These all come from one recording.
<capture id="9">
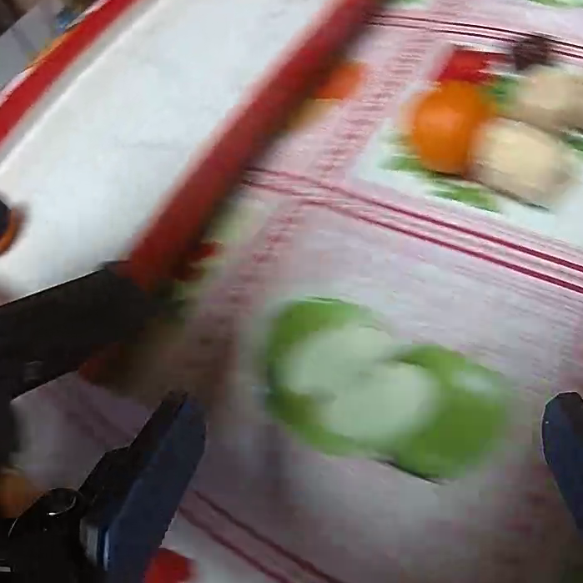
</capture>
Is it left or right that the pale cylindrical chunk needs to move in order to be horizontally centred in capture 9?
Left.
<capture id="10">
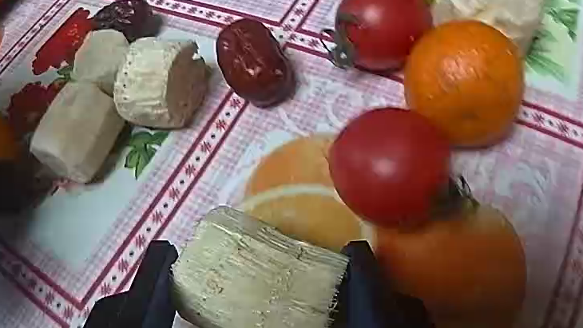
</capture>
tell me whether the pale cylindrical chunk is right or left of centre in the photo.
Left.
